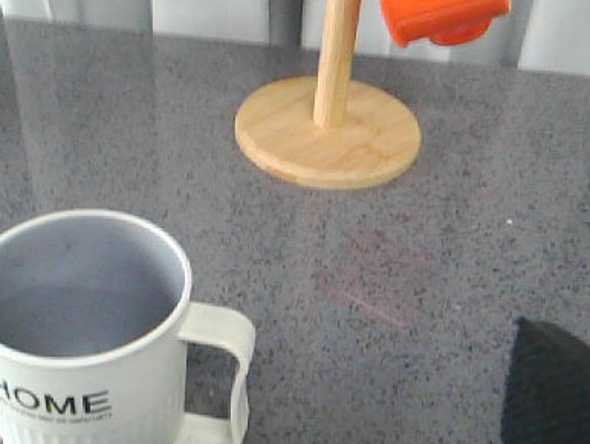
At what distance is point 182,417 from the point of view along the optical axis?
32.5cm

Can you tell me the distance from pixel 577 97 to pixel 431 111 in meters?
0.123

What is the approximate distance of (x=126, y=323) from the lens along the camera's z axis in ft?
1.120

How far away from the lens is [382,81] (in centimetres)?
60.9

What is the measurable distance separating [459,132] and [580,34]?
5.94 inches

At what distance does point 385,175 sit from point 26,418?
0.298 m

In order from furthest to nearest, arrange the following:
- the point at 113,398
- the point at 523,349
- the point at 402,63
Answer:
the point at 402,63 > the point at 113,398 > the point at 523,349

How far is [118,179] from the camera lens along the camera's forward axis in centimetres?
48.4

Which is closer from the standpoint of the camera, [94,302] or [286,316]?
[94,302]

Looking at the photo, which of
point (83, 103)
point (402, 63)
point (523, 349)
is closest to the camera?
point (523, 349)

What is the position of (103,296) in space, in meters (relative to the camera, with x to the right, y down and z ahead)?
(-0.085, 0.033, 0.333)

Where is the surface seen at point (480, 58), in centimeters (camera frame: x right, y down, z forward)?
(15.8, -13.9, 65.1)

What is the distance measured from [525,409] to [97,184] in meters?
0.400

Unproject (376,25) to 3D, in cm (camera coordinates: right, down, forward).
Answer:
(6.8, -16.4, 62.9)

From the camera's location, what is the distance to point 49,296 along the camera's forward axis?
12.67 inches

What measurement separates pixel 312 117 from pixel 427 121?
91 millimetres

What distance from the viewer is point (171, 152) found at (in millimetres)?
513

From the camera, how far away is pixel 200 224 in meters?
0.457

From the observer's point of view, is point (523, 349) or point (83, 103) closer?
point (523, 349)

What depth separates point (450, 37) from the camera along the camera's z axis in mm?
487

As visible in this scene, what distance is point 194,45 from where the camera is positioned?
2.085 feet

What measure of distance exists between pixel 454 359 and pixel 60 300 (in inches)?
7.82

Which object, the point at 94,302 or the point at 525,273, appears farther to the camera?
the point at 525,273
